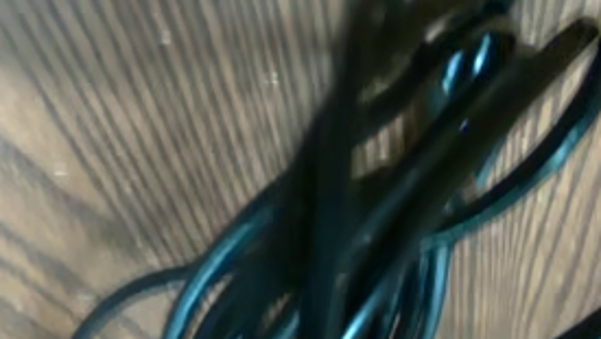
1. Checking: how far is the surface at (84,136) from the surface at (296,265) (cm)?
7.1 centimeters
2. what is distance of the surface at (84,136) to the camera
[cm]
14.7 centimeters
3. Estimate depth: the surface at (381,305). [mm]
98 millimeters
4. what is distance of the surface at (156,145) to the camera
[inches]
6.0 inches
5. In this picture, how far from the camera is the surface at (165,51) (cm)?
13.6 centimeters
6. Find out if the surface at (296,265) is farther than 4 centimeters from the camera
yes
